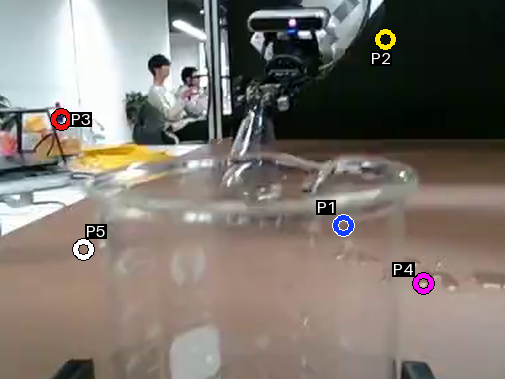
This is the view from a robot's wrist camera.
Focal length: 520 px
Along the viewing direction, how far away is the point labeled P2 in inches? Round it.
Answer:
59 inches.
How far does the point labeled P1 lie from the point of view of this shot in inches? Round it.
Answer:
8 inches.
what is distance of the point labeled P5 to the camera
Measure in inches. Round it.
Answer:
20 inches.
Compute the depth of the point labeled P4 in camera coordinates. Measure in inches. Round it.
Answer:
15 inches.
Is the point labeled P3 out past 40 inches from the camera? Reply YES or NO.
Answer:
YES.
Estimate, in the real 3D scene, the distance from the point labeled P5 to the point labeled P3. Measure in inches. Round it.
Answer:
33 inches.
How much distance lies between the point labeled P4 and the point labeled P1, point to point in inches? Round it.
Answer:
8 inches.
